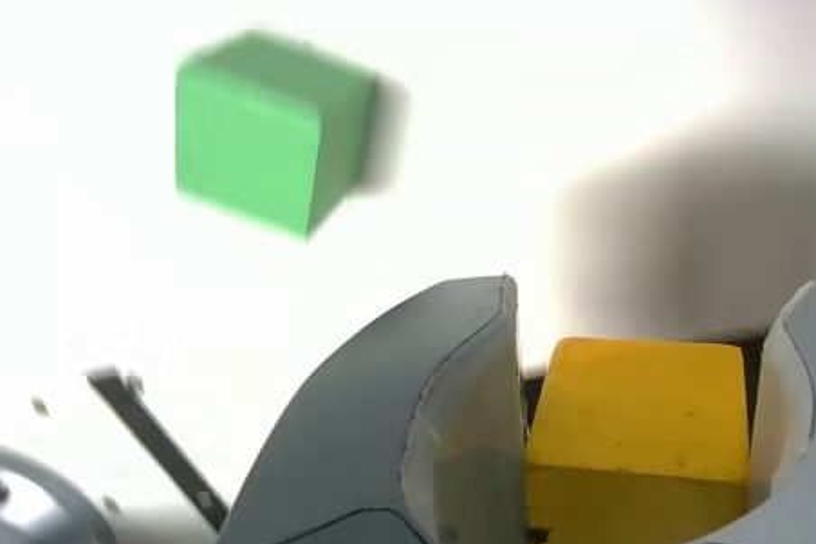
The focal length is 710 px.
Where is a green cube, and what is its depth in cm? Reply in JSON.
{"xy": [273, 116], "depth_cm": 17.9}
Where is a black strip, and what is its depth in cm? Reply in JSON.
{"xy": [109, 382], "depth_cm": 31.4}
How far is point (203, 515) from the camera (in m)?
0.360
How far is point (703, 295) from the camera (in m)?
0.231
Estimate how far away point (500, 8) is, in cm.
19.2
